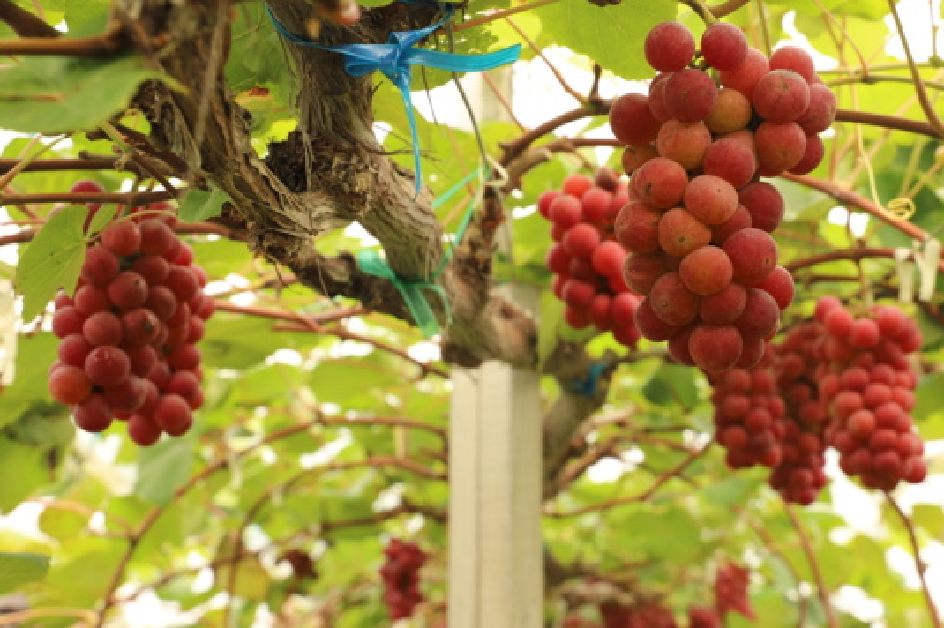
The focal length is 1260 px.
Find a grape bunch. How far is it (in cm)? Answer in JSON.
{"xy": [715, 187], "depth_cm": 61.0}
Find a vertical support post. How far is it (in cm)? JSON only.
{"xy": [498, 556], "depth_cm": 114.2}
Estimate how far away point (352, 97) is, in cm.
67.5
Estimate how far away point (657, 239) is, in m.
0.630
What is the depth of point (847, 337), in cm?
98.9
